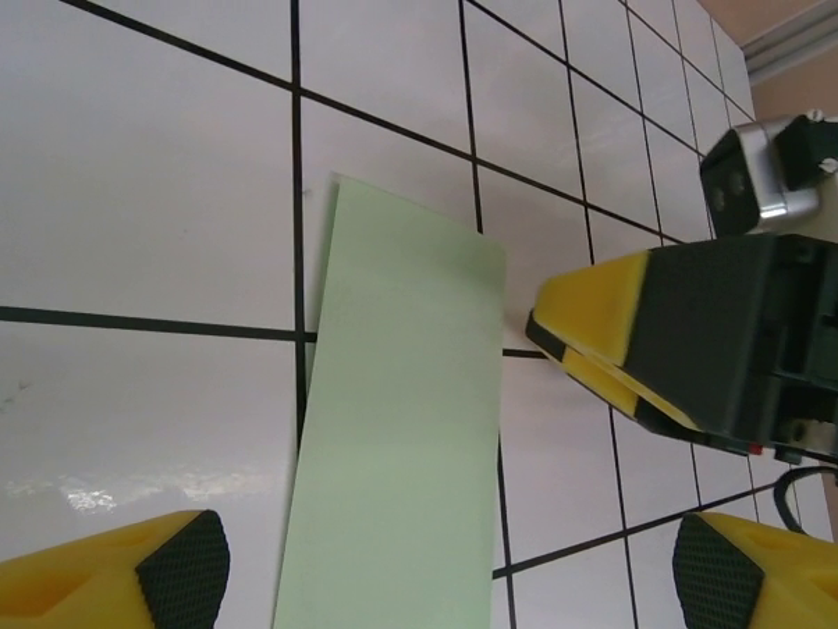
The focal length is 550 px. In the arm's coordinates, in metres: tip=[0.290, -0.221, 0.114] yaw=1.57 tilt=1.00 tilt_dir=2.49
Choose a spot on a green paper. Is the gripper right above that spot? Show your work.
Green paper: pixel (384, 587)
Where the gripper would land: (213, 517)
Error right in the picture ≈ 0.066 m
Error up in the picture ≈ -0.027 m
Picture right, in the arm's axes = (cos(yaw), sin(yaw)) = (cos(1.57), sin(1.57)) = (0.001, 1.000)
Picture up, in the arm's axes = (-sin(yaw), cos(yaw)) = (-1.000, 0.001)
Move = error right × picture right + error up × picture up = 0.066 × (0.001, 1.000) + (-0.027) × (-1.000, 0.001) = (0.027, 0.066) m
New position = tip + move = (0.290, -0.221) + (0.027, 0.066) = (0.317, -0.155) m
Length of the move = √(0.027² + 0.066²) = 0.071 m
Lined up (within 0.02 m)? 0.071 ≥ 0.02, so no
